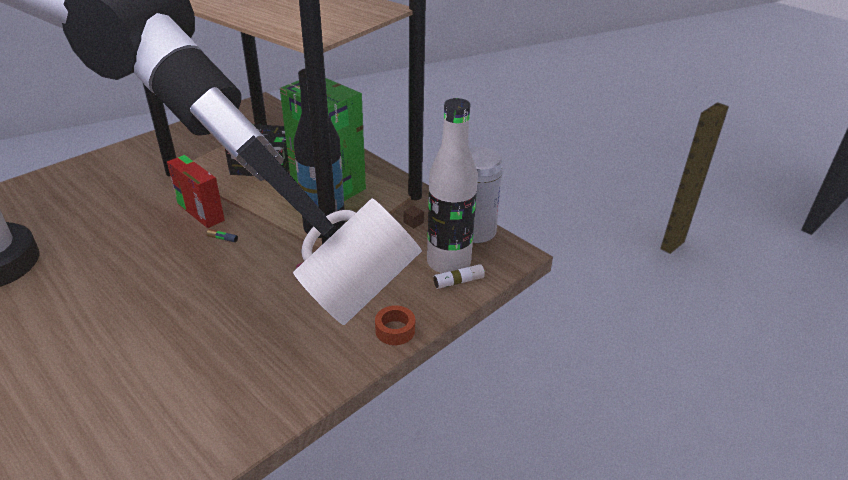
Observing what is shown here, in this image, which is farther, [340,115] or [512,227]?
[512,227]

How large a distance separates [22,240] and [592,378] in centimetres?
146.9

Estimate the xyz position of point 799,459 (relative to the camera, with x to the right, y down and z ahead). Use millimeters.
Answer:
(946, 553, 1670)

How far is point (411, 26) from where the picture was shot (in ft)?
2.794

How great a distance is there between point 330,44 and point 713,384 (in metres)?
1.573

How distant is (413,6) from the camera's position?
2.737 ft

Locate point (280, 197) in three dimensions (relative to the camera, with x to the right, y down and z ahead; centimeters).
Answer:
(-21.7, -6.4, 100.2)

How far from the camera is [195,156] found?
1103 mm

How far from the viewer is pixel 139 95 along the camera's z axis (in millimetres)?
3023

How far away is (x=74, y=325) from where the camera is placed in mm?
789

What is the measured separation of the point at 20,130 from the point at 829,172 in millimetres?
3219

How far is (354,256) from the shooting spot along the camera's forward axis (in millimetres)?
562

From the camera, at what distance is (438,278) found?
2.763ft

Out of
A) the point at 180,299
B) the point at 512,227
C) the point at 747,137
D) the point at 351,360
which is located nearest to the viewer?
the point at 351,360

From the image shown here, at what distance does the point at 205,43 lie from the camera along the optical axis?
3024mm

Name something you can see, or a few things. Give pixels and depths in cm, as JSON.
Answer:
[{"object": "cube", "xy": [413, 217], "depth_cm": 94.2}, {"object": "mug", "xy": [355, 260], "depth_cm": 56.2}]

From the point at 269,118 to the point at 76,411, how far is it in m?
0.665

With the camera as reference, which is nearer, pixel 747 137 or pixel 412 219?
pixel 412 219
